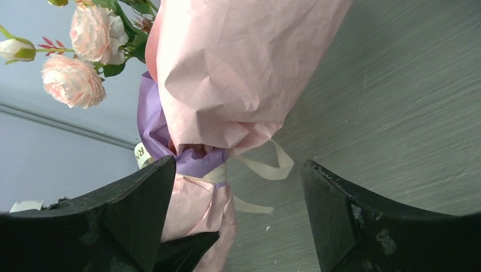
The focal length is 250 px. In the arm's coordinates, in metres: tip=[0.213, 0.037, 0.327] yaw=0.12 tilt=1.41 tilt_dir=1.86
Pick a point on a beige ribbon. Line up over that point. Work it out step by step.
Beige ribbon: pixel (218, 175)
Going straight down, the gripper lands at: (390, 218)
Offset right in the picture: about -0.084 m
Offset up in the picture: about 0.024 m
Picture right, in the arm's axes = (cos(yaw), sin(yaw)) = (cos(0.12), sin(0.12)) = (0.993, 0.120)
Picture up, in the arm's axes = (-sin(yaw), cos(yaw)) = (-0.120, 0.993)
Move = offset right * picture right + offset up * picture up = -0.084 * (0.993, 0.120) + 0.024 * (-0.120, 0.993) = (-0.086, 0.014) m
Target = tip + move = (0.213, 0.037) + (-0.086, 0.014) = (0.127, 0.051) m
Length of the move = sqrt((-0.086)^2 + 0.014^2) = 0.087 m
Lined up to begin with (within 0.02 m)? 0.087 >= 0.02, so no
